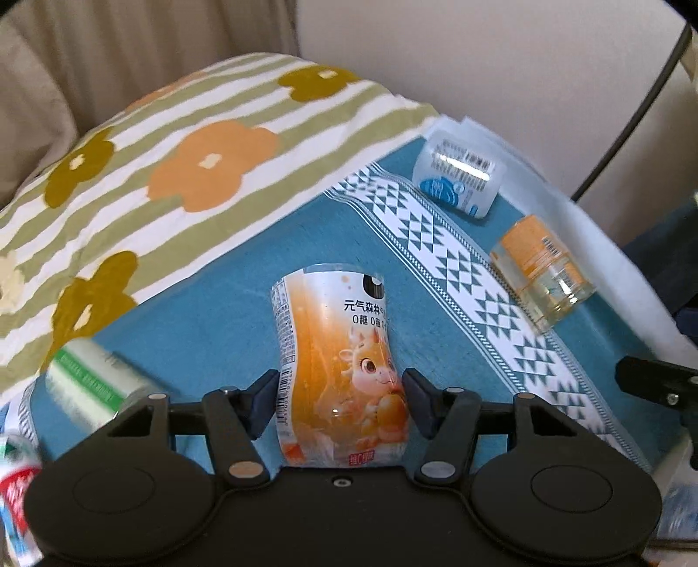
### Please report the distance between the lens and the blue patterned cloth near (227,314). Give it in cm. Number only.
24.5

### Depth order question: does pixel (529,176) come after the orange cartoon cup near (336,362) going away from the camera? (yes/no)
yes

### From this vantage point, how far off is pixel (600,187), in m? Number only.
0.536

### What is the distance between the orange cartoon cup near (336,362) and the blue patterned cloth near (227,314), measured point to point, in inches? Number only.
5.9

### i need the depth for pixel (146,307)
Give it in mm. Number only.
257

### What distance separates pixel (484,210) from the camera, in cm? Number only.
26.1

